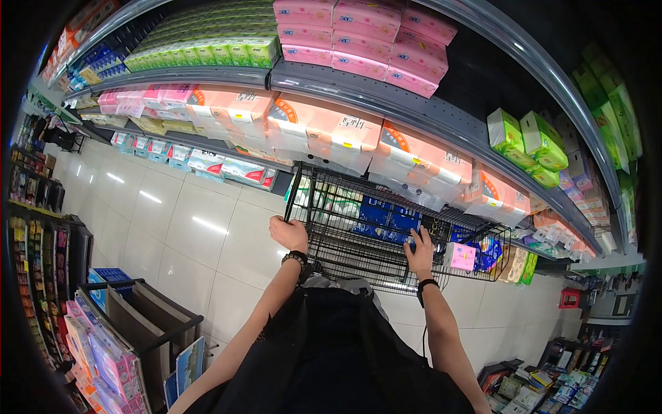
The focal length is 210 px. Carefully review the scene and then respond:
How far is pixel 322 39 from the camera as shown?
0.332m

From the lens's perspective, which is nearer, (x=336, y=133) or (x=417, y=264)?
(x=336, y=133)

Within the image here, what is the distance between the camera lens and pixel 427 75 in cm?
34.7

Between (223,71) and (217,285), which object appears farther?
(217,285)

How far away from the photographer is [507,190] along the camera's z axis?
513 mm

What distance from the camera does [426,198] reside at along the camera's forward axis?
0.631 metres

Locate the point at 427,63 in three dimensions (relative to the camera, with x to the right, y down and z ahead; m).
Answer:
(0.194, -0.279, 0.314)

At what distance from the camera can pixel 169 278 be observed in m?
1.463

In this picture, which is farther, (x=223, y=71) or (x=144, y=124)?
(x=144, y=124)

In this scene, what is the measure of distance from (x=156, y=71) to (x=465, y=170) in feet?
3.273

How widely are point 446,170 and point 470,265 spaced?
0.443 m

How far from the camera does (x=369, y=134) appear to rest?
0.500m

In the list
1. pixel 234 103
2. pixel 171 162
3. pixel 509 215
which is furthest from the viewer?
pixel 171 162

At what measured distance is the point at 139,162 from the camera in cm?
143.7

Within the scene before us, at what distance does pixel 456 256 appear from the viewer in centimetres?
66.6

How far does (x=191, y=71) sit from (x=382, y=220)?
4.011 ft

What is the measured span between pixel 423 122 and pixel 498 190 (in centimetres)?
36.3

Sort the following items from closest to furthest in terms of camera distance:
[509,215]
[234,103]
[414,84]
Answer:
[414,84] < [234,103] < [509,215]

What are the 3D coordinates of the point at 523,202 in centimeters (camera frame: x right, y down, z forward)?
(69.7, -0.9, 51.5)

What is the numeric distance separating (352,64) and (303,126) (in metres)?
0.194

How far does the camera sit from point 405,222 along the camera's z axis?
1302mm

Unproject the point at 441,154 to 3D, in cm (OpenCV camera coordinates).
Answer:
(30.3, -13.5, 49.9)

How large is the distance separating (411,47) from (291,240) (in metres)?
0.584
